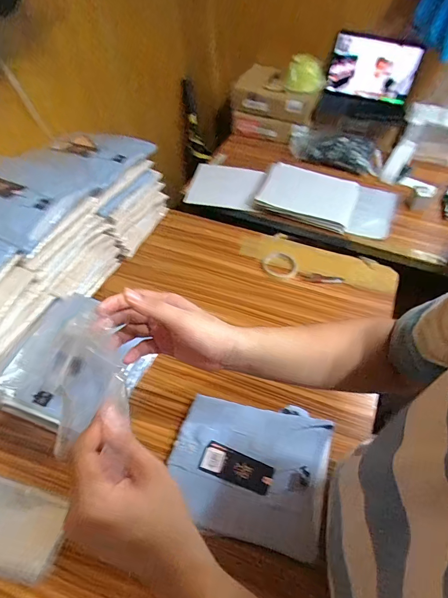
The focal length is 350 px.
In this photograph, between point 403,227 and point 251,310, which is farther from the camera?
point 403,227

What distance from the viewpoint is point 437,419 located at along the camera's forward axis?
10.26 inches

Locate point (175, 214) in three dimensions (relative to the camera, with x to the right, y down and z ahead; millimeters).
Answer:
(-135, -235, 1026)

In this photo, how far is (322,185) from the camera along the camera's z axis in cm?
111.9

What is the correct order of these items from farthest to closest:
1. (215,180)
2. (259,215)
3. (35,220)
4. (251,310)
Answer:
(215,180)
(259,215)
(251,310)
(35,220)

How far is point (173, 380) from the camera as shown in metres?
0.686

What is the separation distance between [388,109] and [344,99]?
5.93 inches

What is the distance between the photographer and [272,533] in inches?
19.41

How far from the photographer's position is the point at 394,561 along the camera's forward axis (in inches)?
11.11

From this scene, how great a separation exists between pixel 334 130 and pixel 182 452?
109.6 cm

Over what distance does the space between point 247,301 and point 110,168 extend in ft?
1.347

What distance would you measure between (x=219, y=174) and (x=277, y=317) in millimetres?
617

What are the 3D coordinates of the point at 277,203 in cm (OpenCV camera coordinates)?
(18.5, -32.0, 122.6)

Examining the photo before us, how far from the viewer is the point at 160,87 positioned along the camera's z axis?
1311 mm

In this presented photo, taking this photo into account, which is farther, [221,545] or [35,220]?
[35,220]

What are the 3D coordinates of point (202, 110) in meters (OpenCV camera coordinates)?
(-0.075, -0.675, 1.350)

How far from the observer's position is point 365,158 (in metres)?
1.142

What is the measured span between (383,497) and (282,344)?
188 millimetres

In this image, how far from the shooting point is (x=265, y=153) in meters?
1.211

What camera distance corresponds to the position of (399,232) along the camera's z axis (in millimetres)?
969

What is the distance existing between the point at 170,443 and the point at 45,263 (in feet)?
1.329

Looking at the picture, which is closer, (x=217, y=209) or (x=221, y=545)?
(x=221, y=545)

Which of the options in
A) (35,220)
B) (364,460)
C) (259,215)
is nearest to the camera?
(364,460)
